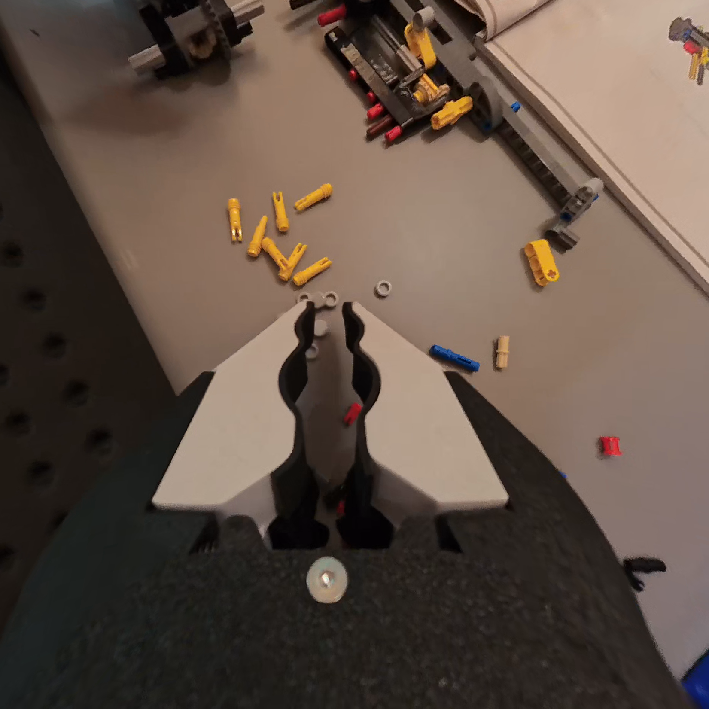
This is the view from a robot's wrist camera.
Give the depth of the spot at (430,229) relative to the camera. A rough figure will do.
18cm
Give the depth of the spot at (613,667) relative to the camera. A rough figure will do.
5cm
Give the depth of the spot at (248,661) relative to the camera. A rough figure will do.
4cm
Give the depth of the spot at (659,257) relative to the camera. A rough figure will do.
20cm
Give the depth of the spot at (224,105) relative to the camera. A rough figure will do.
17cm
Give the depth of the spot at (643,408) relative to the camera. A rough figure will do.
18cm
